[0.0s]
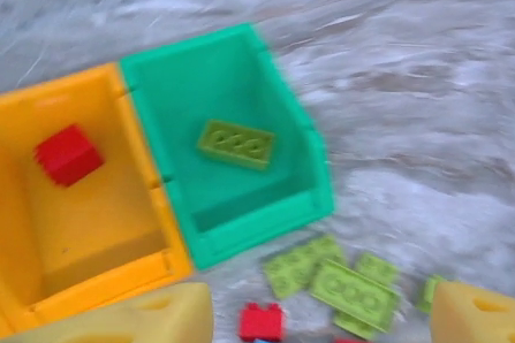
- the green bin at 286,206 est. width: 0.12 m
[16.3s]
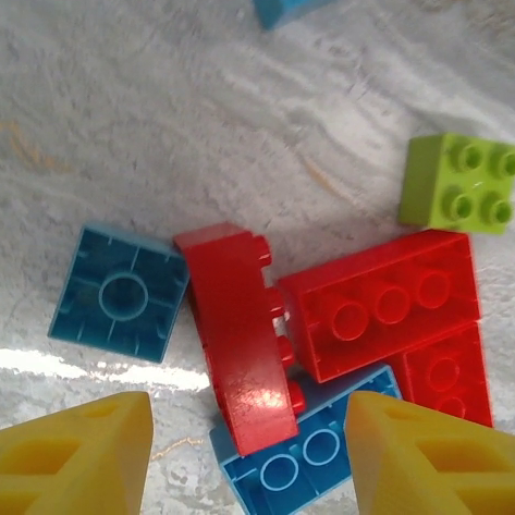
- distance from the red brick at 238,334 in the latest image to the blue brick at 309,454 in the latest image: 0.06 m
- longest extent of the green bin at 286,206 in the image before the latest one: 0.18 m
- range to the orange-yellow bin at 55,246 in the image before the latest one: 0.37 m
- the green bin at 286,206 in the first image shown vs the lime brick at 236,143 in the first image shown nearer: the green bin
